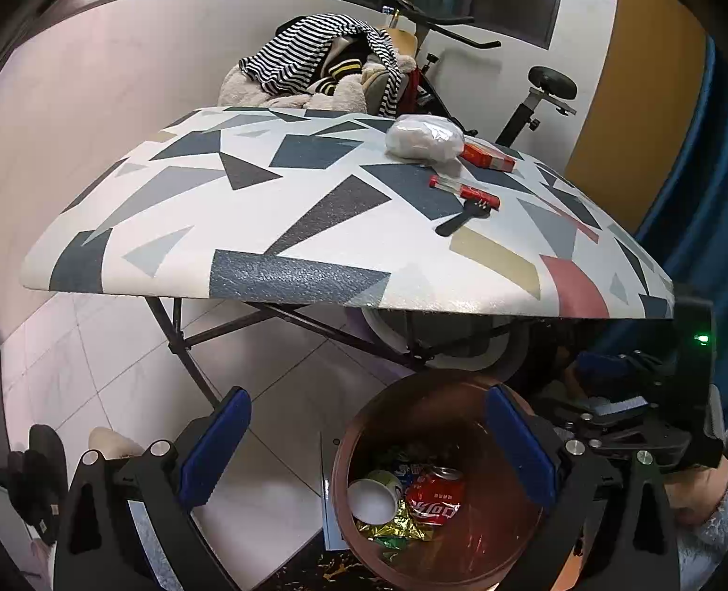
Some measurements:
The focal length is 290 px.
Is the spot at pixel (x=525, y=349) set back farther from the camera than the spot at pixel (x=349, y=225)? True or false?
True

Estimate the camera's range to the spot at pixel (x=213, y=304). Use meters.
0.753 m

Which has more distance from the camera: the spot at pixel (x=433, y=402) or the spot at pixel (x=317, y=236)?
The spot at pixel (x=433, y=402)

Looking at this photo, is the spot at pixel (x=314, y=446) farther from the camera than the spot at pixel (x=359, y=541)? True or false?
True

